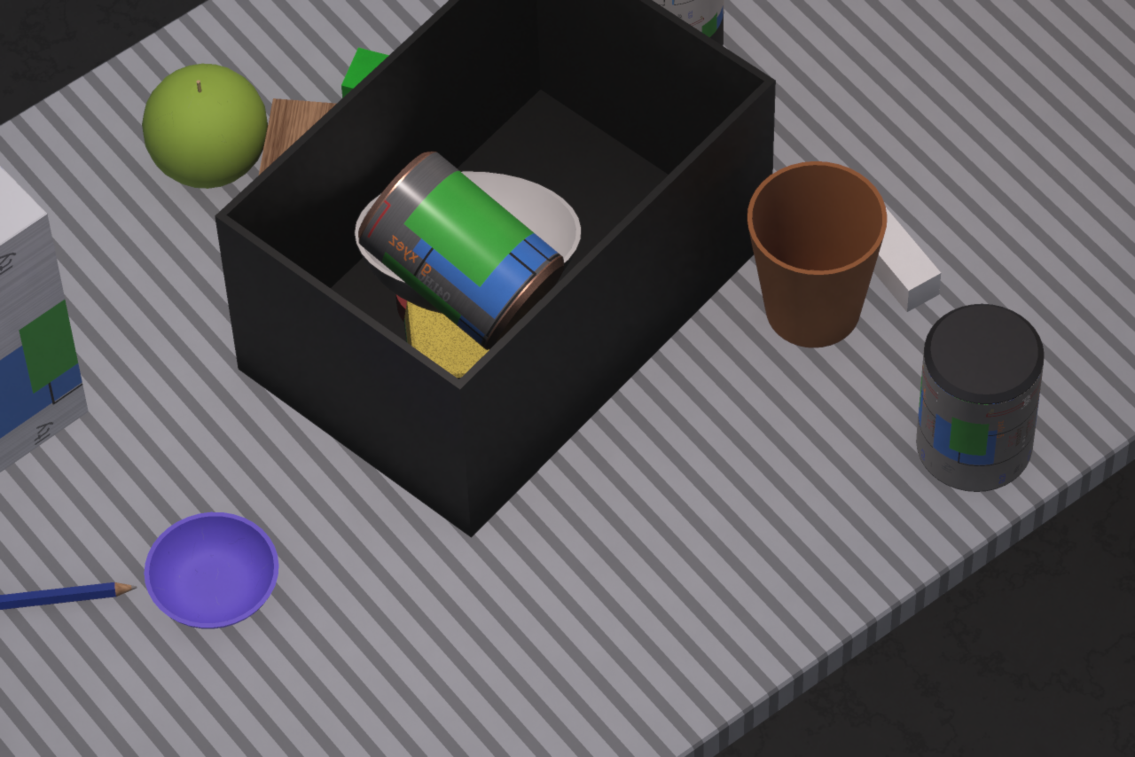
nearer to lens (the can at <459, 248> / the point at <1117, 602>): can at <459, 248>
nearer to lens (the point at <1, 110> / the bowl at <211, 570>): bowl at <211, 570>
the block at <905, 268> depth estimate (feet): 9.2
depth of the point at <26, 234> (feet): 8.5
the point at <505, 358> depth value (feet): 8.6
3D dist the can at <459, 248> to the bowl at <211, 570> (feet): 0.9
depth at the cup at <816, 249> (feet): 9.2
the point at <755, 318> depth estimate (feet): 9.2
